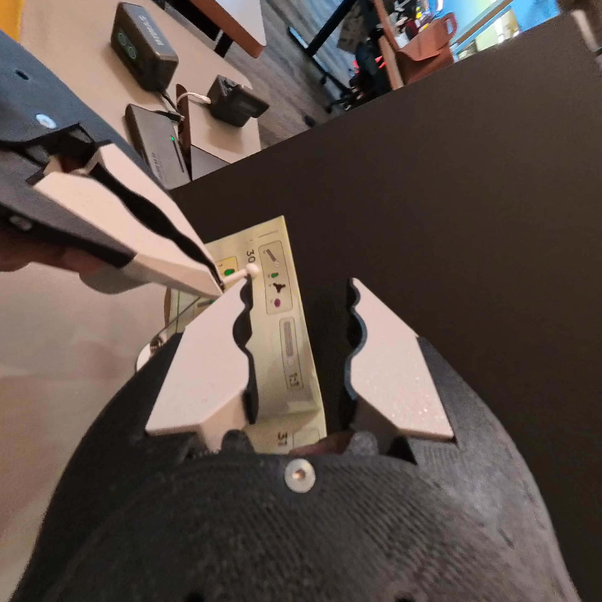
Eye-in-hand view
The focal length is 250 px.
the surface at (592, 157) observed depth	12.6 centimeters
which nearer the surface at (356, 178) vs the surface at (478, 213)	the surface at (478, 213)
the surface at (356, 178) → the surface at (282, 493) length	17.7 centimeters
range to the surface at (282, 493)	4.7 centimeters
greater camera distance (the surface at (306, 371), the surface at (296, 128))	the surface at (296, 128)
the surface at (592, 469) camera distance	11.0 centimeters
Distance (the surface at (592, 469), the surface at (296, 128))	242.1 centimeters
